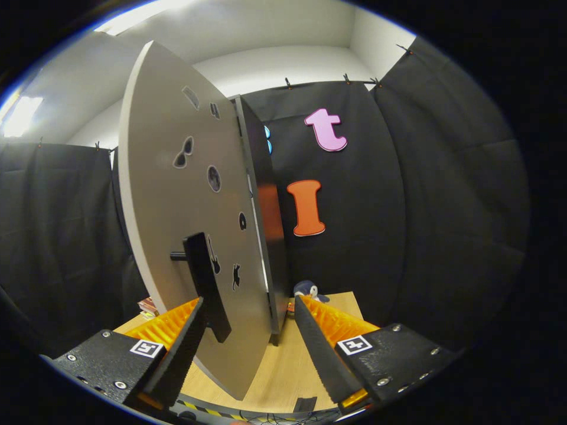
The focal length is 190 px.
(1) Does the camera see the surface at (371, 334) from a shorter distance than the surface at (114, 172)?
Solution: yes
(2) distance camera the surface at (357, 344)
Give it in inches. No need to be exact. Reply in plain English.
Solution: The surface at (357, 344) lies at roughly 3 in from the camera.
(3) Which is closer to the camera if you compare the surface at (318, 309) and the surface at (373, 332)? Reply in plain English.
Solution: Comparing the surface at (318, 309) with the surface at (373, 332), the nearer to the camera is the surface at (373, 332).
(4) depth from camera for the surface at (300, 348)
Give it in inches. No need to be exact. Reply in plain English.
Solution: The photo places the surface at (300, 348) at a depth of 18 in.
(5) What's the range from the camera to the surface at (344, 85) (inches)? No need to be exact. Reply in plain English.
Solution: The surface at (344, 85) sits 32 in from the camera.
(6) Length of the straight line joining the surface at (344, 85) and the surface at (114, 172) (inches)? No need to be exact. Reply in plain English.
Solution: The estimated distance from the surface at (114, 172) to the surface at (344, 85) is 66 in.
